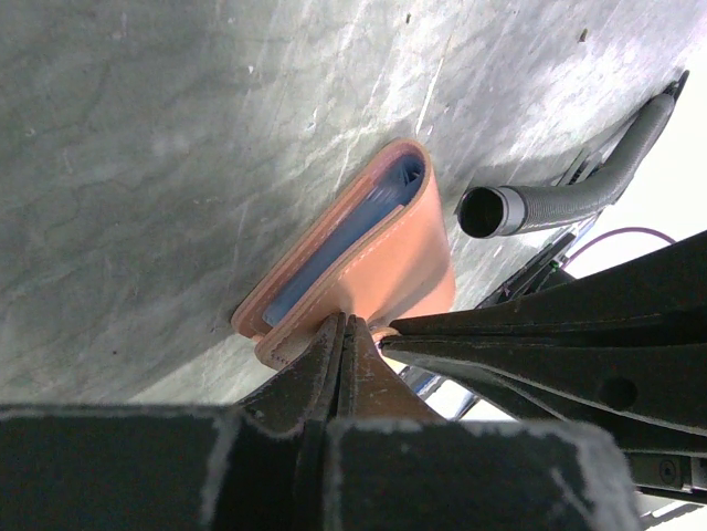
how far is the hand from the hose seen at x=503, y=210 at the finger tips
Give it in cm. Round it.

~11 cm

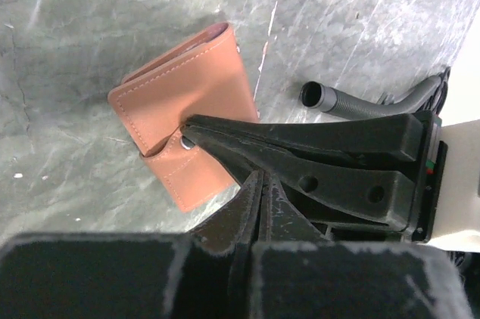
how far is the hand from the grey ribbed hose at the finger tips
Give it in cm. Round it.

~15 cm

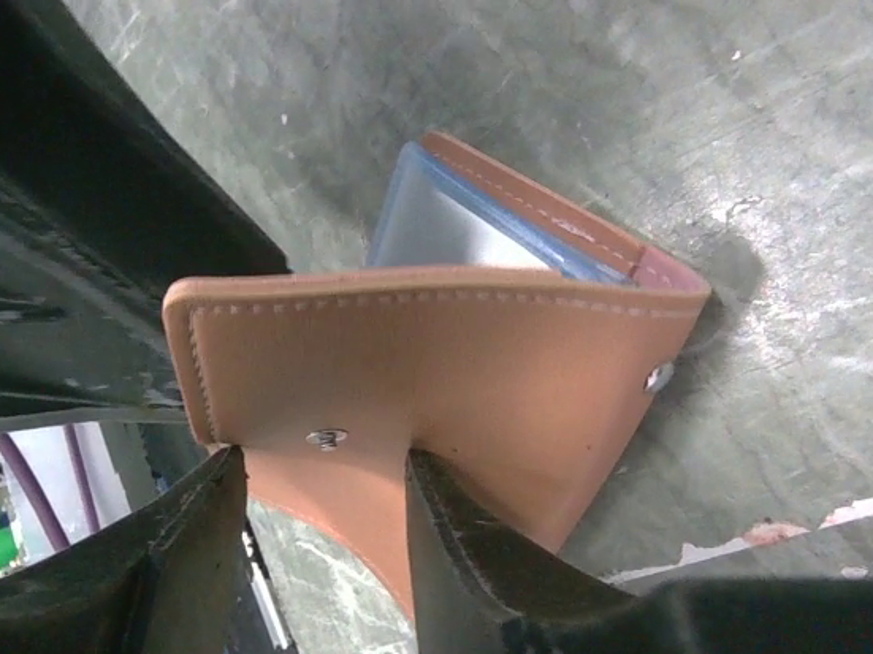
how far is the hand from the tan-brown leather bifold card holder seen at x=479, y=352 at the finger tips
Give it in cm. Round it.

~5 cm

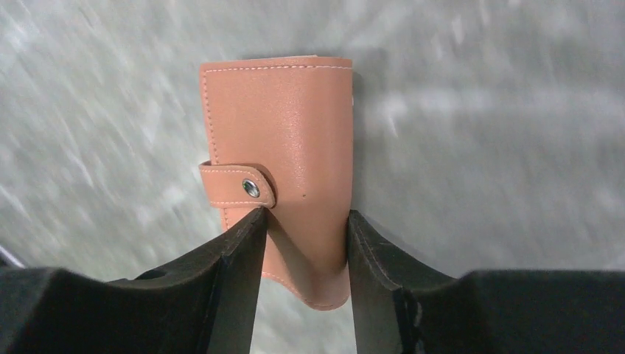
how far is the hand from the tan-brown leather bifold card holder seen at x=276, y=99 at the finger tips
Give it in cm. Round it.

~5 cm

